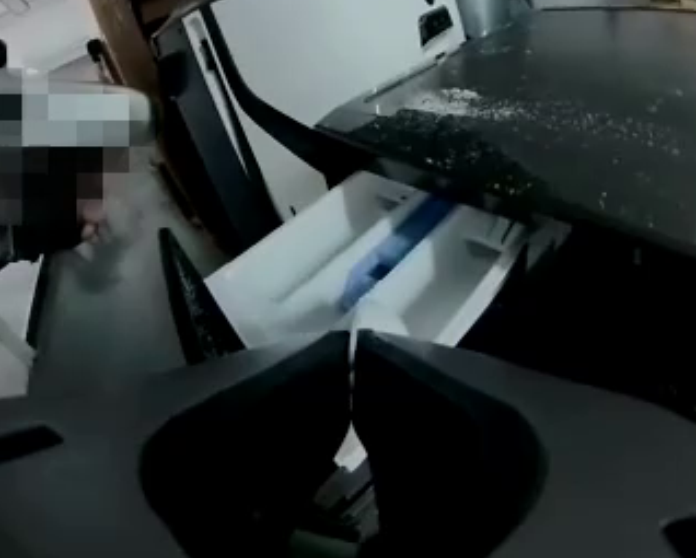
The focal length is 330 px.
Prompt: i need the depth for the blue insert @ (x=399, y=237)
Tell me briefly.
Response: Its depth is about 0.234 m.

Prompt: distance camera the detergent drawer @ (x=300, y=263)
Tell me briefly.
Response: Roughly 0.271 m from the viewpoint.

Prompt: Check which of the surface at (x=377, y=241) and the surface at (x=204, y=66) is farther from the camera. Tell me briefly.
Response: The surface at (x=204, y=66) is the more distant one.

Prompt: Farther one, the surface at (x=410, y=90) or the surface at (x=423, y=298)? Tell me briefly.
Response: It would be the surface at (x=410, y=90).

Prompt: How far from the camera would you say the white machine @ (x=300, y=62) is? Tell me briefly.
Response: Estimated at 0.429 m.

